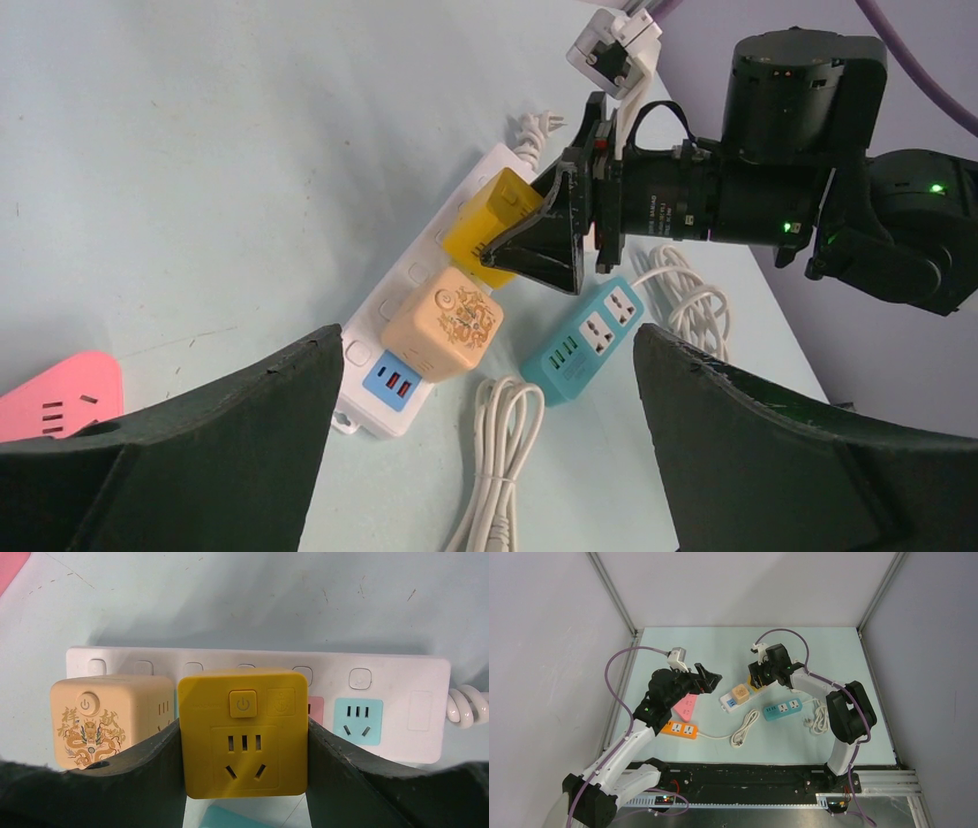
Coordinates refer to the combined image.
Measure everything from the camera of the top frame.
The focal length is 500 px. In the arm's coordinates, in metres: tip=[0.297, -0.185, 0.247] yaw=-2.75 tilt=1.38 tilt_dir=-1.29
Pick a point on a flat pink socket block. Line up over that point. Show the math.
Flat pink socket block: pixel (55, 395)
Spot straight below the gripper: (309, 446)
Error right in the image ≈ -0.136 m
Error up in the image ≈ 0.009 m
Image right, in the arm's axes = (cos(yaw), sin(yaw)) = (cos(-2.75), sin(-2.75)) = (-0.924, -0.382)
Image up, in the arm's axes = (-sin(yaw), cos(yaw)) = (0.382, -0.924)
Move = error right × image right + error up × image up = -0.136 × (-0.924, -0.382) + 0.009 × (0.382, -0.924) = (0.129, 0.044) m
Target = tip + move = (0.297, -0.185) + (0.129, 0.044) = (0.426, -0.141) m
Distance to move = √(0.129² + 0.044²) = 0.136 m
Lined up before the move (within 0.02 m)? 0.136 ≥ 0.02, so no
